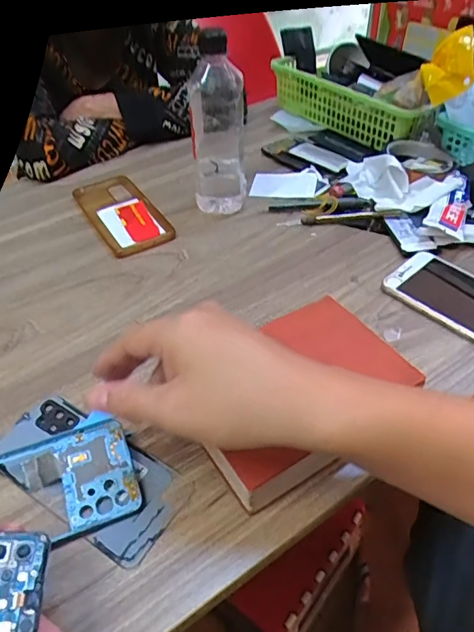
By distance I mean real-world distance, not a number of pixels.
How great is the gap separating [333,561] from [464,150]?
0.65 m

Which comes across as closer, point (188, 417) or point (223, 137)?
point (188, 417)

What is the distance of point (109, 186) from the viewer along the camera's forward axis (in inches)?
26.60

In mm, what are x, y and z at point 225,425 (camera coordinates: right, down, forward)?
(-6, 60, 276)

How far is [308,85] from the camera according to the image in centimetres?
76.1

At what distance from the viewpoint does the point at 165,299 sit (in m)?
0.51

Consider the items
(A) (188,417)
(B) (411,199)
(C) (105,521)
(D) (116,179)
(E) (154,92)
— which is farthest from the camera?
(E) (154,92)

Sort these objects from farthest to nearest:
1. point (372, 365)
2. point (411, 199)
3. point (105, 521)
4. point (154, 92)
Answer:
point (154, 92) > point (411, 199) > point (372, 365) > point (105, 521)

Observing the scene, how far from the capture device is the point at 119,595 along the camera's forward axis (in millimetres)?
314

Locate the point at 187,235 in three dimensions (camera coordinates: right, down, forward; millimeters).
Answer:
(-57, -94, 586)

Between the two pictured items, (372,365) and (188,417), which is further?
(372,365)

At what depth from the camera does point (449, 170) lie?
2.028 ft

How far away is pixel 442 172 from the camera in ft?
1.99

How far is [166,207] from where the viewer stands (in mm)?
631

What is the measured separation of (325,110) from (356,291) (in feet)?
1.25

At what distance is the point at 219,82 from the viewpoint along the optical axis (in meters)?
0.52

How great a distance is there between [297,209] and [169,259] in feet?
0.56

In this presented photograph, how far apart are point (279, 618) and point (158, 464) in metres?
0.54

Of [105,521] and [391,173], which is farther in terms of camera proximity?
[391,173]

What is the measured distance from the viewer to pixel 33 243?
58.6 centimetres

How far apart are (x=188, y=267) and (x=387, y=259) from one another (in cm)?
21.1

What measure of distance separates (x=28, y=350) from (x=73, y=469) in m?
0.15

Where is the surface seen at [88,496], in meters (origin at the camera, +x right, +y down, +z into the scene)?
(-0.104, 0.126, 0.353)
